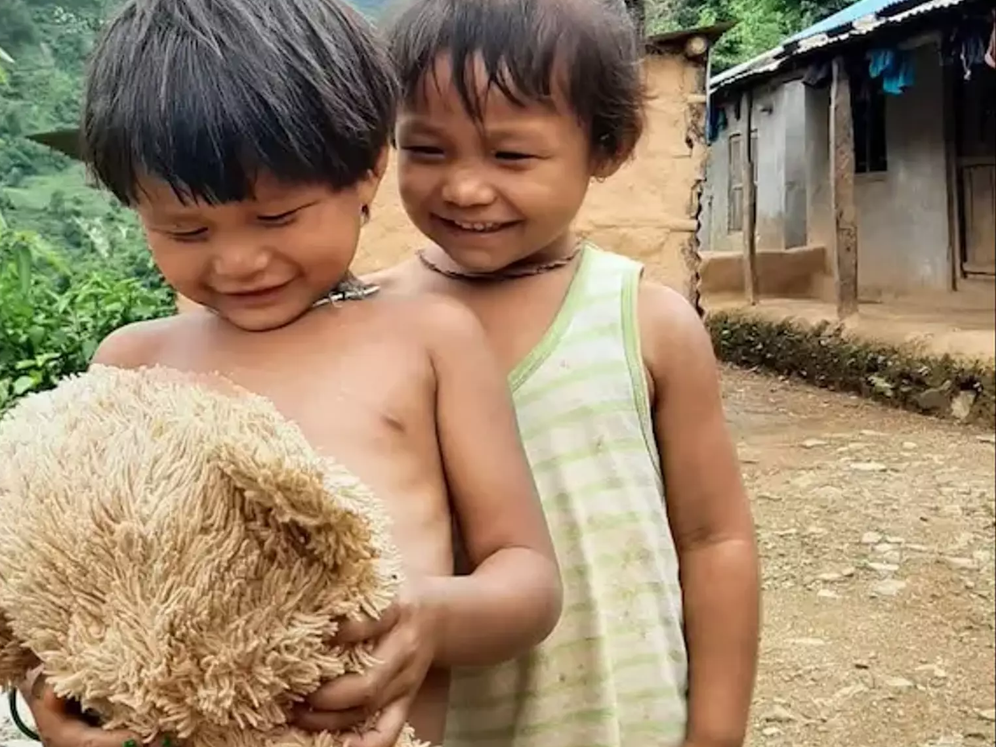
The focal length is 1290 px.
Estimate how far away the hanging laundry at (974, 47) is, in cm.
479.7
